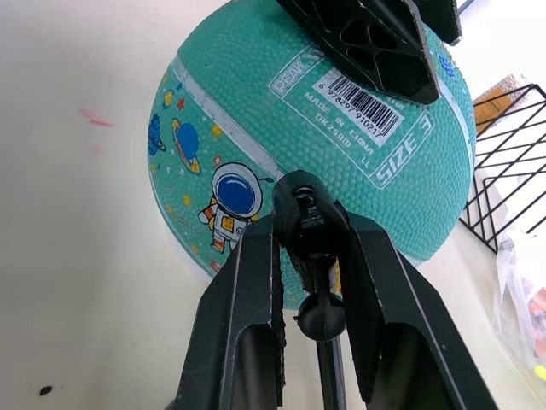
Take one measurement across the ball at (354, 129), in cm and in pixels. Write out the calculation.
True size ≈ 14.1 cm
Endpoints: (149, 142), (473, 123)
Size in pixels = √((473 - 149)² + (142 - 123)²) = 325 px
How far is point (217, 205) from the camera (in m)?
0.13
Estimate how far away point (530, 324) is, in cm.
40.0
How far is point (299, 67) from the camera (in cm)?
11.3
